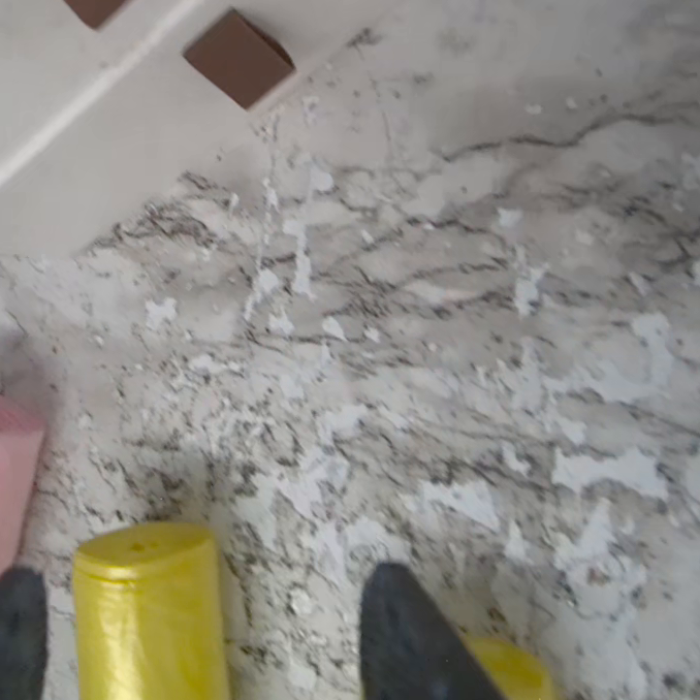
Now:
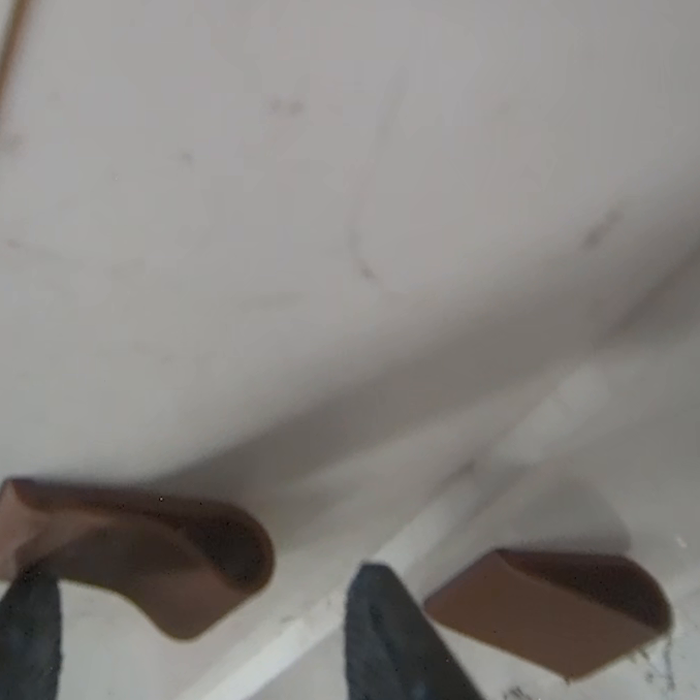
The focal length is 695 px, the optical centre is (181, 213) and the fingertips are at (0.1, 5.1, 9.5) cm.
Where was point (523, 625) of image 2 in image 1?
[229, 66]
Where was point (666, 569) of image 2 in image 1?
[289, 60]
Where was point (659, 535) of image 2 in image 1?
[299, 25]
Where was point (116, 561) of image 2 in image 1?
out of view
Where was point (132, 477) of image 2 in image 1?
out of view
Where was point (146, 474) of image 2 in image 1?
out of view
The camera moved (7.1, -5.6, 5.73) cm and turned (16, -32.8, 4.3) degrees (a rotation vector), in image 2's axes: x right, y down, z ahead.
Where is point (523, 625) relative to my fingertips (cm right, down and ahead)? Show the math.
In image 1: (229, 66)
Lens distortion: small, but non-square pixels can throw off triangulation
Estimated depth ≈ 11.7 cm
Right of the camera ≈ 5.8 cm
Down from the camera ≈ 6.5 cm
From the fingertips = (right, down, depth) − fingertips = (5.8, 6.5, 11.7) − (0.1, 5.1, 9.5) = (5.7, 1.4, 2.2) cm
Between the fingers? no
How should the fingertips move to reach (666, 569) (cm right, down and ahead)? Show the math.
In image 1: (289, 60)
Lens distortion: small, but non-square pixels can throw off triangulation
Estimated depth ≈ 12.7 cm
Right of the camera ≈ 8.9 cm
Down from the camera ≈ 6.1 cm
From the fingertips = (right, down, depth) − fingertips = (8.9, 6.1, 12.7) − (0.1, 5.1, 9.5) = (8.8, 1.0, 3.2) cm
Between the fingers? no
